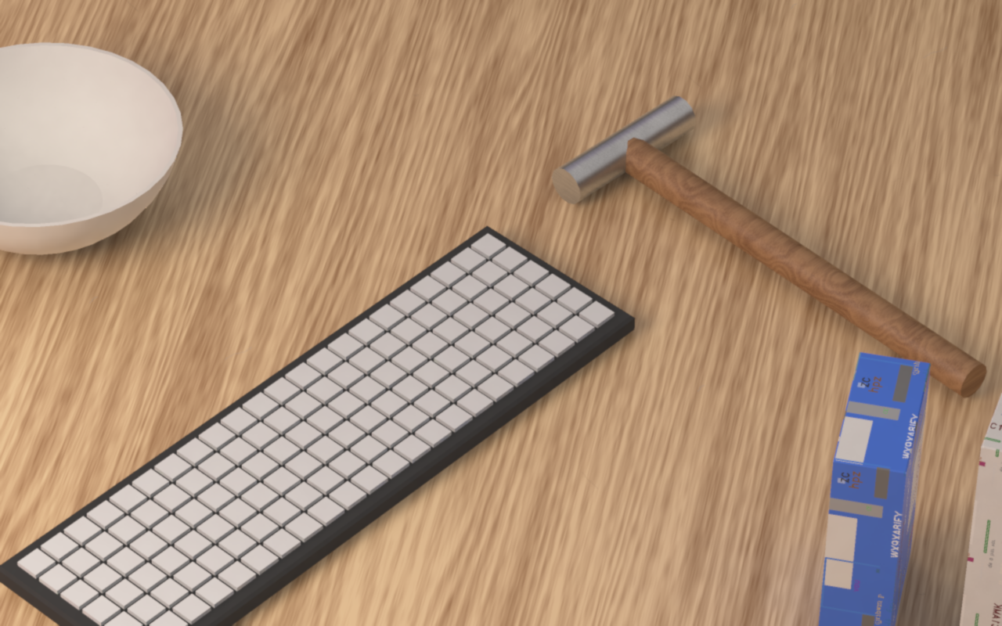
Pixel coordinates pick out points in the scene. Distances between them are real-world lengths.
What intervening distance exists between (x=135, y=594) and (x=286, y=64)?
528mm

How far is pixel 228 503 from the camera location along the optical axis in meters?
2.709

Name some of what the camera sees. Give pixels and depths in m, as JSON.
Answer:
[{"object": "box", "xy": [874, 492], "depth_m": 2.541}]

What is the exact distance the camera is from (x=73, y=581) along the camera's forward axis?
2657mm

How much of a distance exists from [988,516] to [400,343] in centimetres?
44.8

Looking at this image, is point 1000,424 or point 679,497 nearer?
point 1000,424

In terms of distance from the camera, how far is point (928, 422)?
2.790 m

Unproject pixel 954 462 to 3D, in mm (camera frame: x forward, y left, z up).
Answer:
(2764, -283, -94)

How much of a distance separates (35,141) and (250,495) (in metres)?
0.376

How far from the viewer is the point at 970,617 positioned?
102.39 inches

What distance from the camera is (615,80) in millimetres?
3037

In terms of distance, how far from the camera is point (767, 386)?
281.3 centimetres

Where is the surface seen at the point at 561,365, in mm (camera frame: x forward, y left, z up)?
(2805, -38, -33)

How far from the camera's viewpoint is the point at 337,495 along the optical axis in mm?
2711

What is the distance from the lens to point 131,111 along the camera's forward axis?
9.678 feet

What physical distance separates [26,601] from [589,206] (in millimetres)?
505

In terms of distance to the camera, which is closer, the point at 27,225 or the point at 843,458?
the point at 843,458

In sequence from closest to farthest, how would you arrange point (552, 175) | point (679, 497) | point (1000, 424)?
point (1000, 424) < point (679, 497) < point (552, 175)
